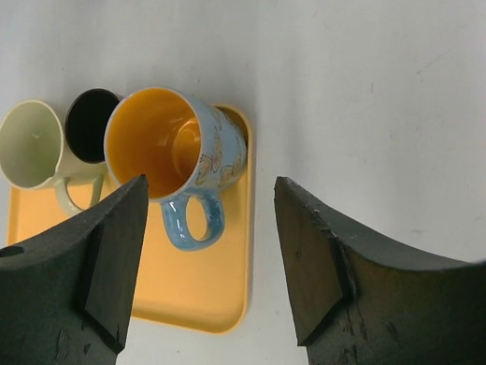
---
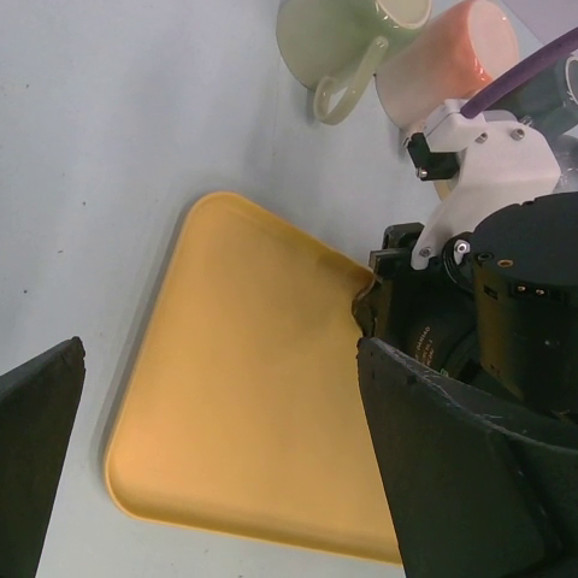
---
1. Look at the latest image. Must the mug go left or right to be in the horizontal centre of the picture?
Left.
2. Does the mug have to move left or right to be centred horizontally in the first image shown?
Right.
